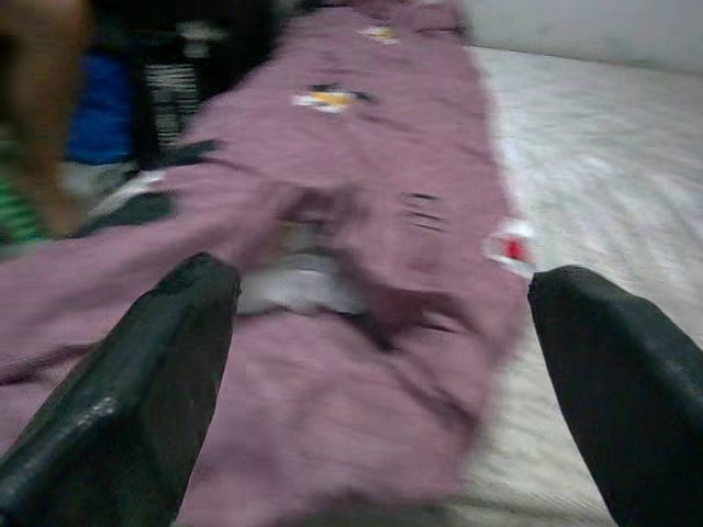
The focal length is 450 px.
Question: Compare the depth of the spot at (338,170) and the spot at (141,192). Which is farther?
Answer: The spot at (338,170) is further.

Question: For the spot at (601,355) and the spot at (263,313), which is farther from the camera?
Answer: The spot at (263,313) is further.

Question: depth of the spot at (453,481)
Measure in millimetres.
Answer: 234mm from the camera.

